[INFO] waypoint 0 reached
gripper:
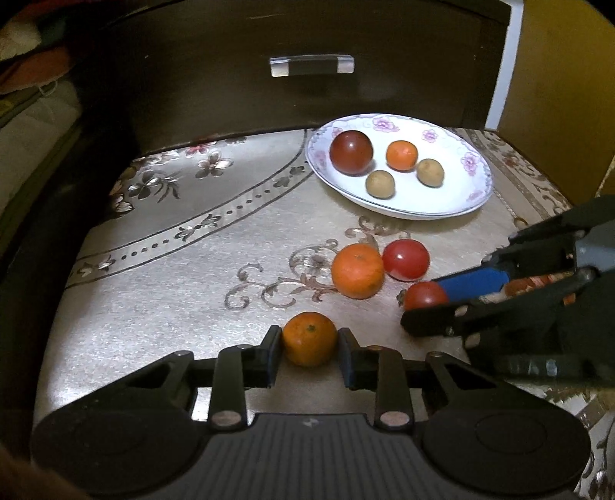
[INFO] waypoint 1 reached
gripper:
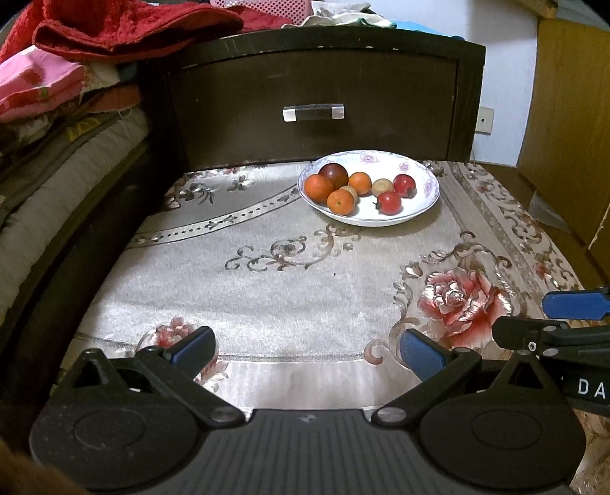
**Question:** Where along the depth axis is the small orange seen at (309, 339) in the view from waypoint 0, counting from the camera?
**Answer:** roughly 0.138 m

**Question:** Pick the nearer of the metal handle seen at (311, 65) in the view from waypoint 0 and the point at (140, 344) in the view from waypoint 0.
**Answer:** the point at (140, 344) in the view from waypoint 0

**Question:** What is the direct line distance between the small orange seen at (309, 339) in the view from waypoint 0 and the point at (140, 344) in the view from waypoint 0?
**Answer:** roughly 0.115 m

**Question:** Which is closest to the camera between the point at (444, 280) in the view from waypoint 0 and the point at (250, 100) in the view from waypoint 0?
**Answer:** the point at (444, 280) in the view from waypoint 0

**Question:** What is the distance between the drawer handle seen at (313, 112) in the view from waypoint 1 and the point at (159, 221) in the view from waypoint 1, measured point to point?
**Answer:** roughly 0.271 m

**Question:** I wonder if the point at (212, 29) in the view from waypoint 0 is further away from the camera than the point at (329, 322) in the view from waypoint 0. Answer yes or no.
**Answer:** yes

